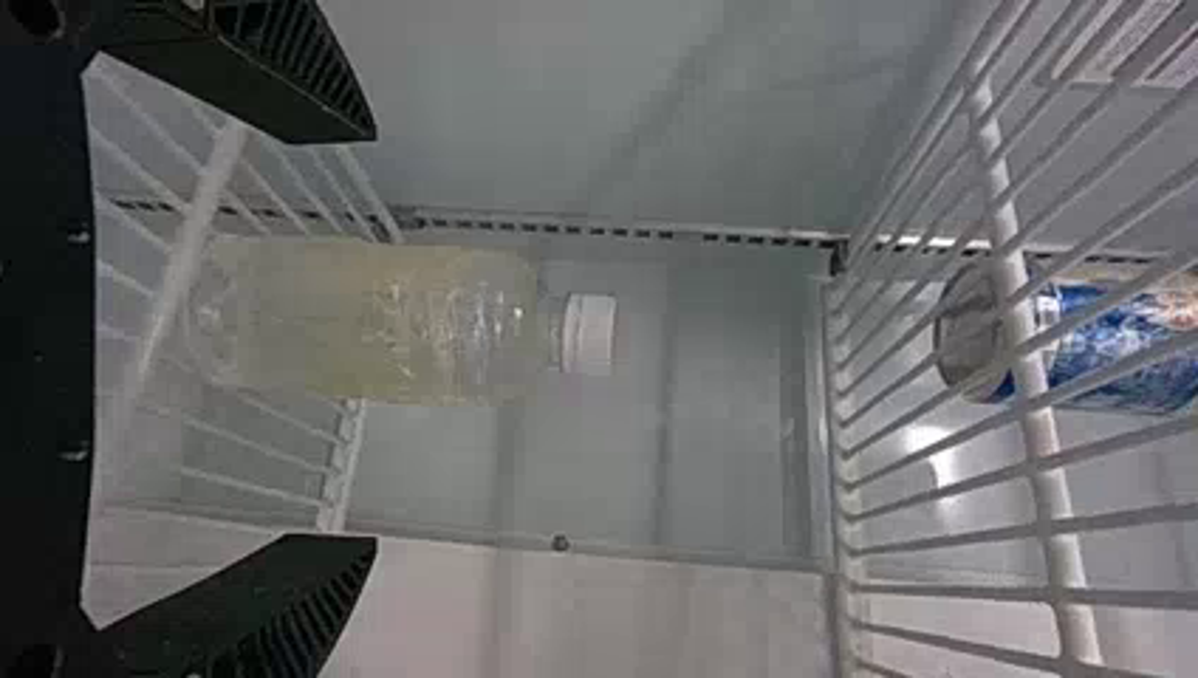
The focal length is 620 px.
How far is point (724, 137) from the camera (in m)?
0.298
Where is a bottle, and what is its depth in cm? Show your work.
Location: (343, 317)
Edge pixels: (394, 399), (404, 247)
Size in pixels = sqrt((404 - 394)^2 + (399 - 247)^2) = 152 px
Actual size: about 5.4 cm
Distance from the camera = focal length * actual size / size in pixels = 620 * 5.4 / 152 = 22.0 cm
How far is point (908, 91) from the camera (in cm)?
26.1
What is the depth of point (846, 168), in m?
0.311
